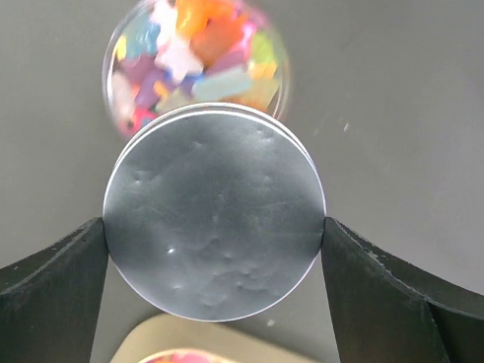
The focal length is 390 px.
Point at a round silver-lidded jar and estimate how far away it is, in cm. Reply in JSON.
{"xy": [214, 201], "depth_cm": 13.9}
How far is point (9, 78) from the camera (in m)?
0.204
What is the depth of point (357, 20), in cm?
23.1
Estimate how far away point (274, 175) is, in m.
0.138
